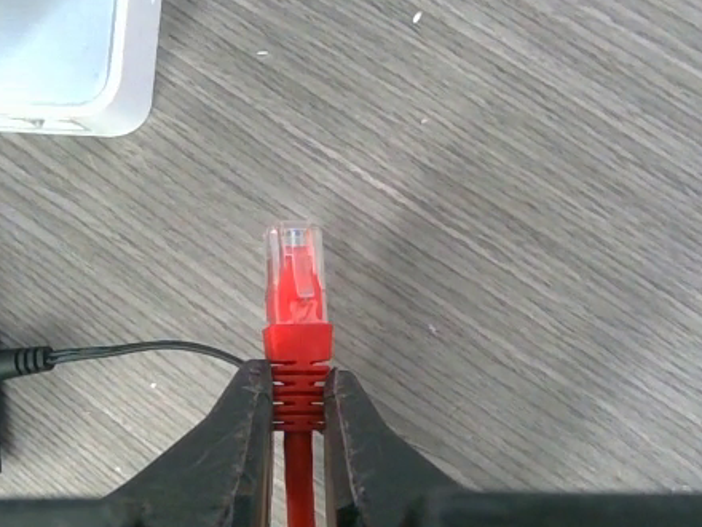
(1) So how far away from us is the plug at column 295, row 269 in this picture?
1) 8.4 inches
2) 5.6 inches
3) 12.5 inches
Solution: 2)
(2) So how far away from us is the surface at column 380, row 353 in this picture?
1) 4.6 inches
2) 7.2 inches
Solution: 2)
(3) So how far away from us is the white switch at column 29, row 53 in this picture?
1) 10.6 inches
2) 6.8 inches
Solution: 2)
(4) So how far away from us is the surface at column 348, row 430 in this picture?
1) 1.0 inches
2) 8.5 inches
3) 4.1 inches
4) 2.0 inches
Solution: 3)
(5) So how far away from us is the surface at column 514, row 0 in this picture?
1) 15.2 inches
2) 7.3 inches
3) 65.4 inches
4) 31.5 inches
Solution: 2)
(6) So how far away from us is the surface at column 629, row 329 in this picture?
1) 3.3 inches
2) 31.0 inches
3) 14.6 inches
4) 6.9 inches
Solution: 4)
